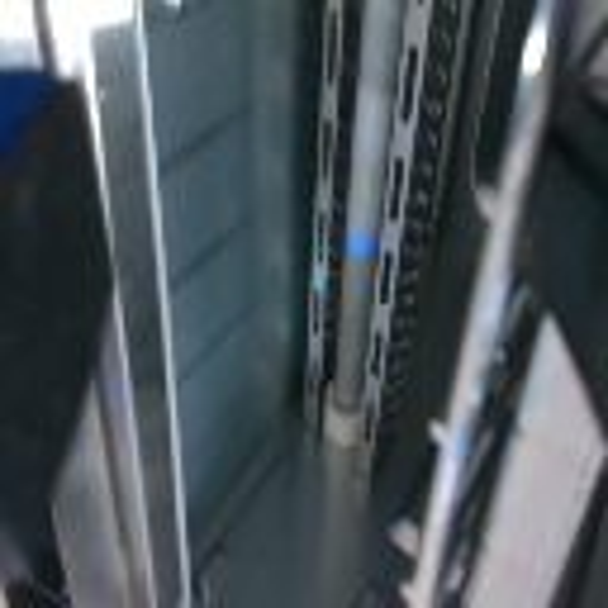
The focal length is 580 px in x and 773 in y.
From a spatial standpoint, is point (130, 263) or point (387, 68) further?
point (387, 68)

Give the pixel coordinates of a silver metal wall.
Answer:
(201,311)

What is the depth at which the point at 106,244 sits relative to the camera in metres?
0.10

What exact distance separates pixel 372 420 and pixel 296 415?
3.4 centimetres

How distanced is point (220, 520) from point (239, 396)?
1.33 inches

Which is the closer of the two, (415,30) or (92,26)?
(92,26)

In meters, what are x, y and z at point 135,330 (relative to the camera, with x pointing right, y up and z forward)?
(-0.034, -0.004, 0.119)

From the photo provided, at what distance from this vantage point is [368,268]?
0.18 m

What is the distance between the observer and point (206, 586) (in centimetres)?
18.4

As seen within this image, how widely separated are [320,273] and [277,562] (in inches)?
2.81

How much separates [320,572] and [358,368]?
0.169 ft

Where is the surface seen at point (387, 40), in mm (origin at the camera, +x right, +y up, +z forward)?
(22, 52, 155)

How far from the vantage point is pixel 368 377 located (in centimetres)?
19.7

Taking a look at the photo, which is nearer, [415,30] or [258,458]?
[415,30]

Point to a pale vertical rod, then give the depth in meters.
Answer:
(353,287), 0.188 meters

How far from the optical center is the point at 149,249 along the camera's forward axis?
0.381 ft

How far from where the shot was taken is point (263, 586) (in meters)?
0.18

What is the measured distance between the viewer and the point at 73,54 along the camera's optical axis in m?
0.09

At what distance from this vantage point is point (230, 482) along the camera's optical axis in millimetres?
195

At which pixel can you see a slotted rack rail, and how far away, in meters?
(406, 216), 0.170 meters
